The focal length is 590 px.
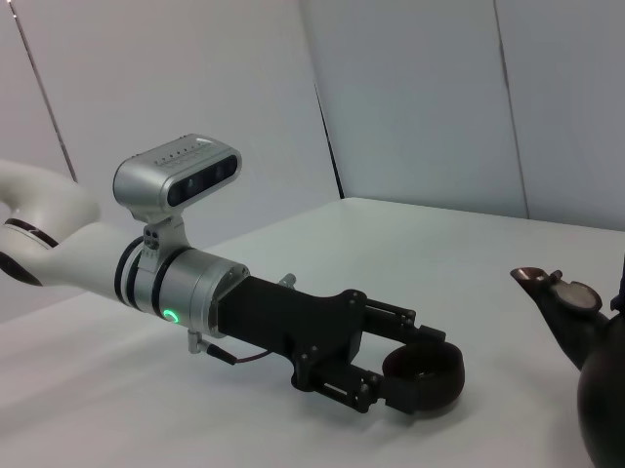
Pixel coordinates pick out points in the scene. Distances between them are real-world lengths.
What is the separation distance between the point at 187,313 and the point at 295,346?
0.085m

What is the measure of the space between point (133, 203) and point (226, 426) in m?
0.168

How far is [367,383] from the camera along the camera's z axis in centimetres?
35.4

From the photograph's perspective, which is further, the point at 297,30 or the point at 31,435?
the point at 297,30

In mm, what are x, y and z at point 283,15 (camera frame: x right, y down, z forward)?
(-55, -343, 924)

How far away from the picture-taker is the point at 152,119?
33.24 inches

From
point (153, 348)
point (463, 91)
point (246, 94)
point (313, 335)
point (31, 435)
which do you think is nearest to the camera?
point (313, 335)

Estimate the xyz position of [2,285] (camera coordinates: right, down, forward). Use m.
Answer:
(-0.415, 0.065, 0.783)

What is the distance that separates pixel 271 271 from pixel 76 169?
0.310m

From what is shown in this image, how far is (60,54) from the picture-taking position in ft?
2.534

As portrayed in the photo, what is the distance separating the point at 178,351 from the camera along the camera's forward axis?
564mm

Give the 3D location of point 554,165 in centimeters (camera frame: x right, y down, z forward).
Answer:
(25.6, -7.7, 65.0)

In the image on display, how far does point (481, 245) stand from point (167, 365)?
1.152 ft

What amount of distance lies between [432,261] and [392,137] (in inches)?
11.49

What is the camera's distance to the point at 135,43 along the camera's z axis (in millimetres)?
817

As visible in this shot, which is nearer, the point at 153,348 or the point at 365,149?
the point at 153,348

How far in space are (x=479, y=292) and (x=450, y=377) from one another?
183 millimetres

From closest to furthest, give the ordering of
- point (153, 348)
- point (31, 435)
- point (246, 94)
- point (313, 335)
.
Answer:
point (313, 335) → point (31, 435) → point (153, 348) → point (246, 94)

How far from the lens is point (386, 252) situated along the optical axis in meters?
0.703

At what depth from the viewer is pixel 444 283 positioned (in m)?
0.572

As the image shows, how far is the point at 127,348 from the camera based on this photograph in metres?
0.599

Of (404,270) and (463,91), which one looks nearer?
(404,270)

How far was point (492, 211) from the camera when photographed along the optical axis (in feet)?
2.473
